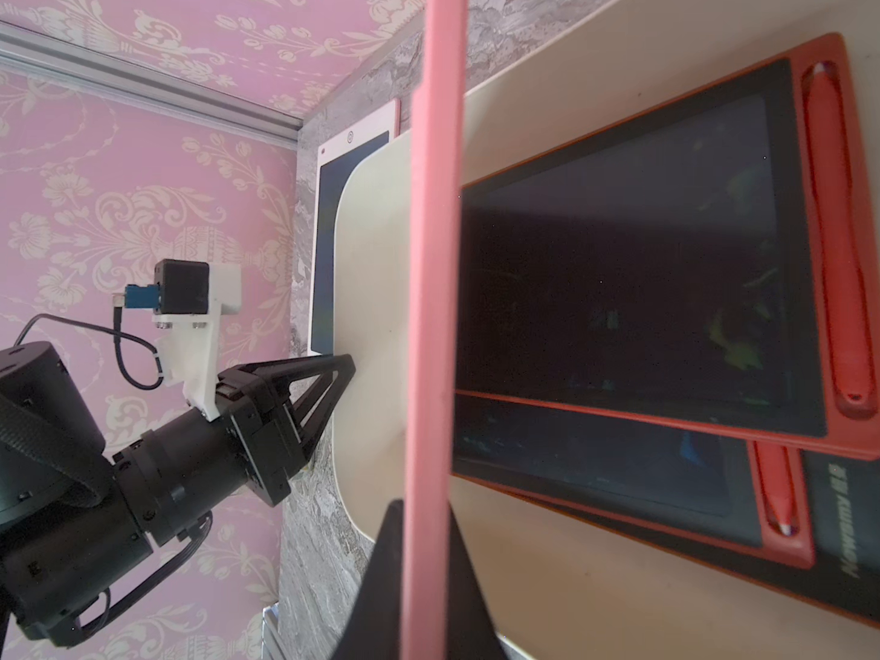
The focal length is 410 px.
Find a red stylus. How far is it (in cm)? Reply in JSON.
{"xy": [854, 381], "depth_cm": 14.6}
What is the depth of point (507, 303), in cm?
27.3
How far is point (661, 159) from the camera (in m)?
0.203
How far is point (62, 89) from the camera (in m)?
0.533
